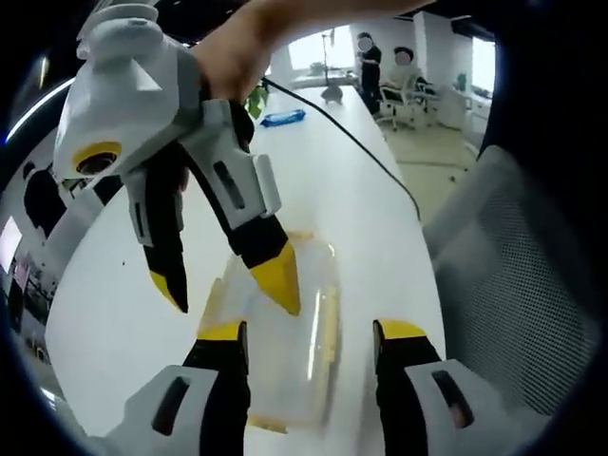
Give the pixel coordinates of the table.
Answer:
(123, 314)

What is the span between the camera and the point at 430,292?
0.212 metres

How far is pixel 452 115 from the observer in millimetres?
2373

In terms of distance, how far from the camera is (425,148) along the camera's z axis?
207.1 centimetres

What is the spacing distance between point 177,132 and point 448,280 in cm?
30.6

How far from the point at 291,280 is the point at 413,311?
171 mm

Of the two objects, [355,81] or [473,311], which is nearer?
[473,311]

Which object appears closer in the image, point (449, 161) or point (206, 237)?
point (206, 237)

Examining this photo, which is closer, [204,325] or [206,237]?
[204,325]

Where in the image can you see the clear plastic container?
[284, 332]

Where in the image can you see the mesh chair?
(513, 285)

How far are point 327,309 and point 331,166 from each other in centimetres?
31.8

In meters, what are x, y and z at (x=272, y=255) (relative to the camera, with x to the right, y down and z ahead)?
(-0.021, 0.015, 0.110)

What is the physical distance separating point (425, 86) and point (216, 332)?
4086mm

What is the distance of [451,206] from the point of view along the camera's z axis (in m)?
0.224

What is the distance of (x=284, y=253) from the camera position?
11.3 centimetres

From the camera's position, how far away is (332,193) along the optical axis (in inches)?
14.46

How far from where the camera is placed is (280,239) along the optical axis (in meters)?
0.112

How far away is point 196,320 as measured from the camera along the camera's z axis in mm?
221

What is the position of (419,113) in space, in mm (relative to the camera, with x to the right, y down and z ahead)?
(1919, -2003, 2728)
